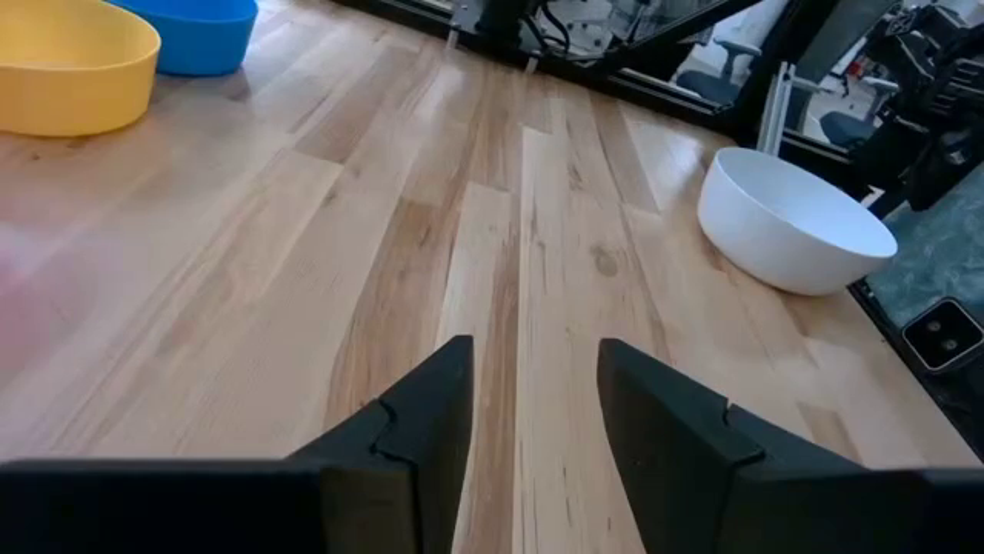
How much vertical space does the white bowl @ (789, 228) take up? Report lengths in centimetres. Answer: 5.9cm
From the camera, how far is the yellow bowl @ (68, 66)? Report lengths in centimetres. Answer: 33.1cm
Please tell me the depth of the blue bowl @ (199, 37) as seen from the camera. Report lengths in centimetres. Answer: 35.7cm
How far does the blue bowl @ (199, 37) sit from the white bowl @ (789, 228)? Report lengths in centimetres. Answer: 45.4cm
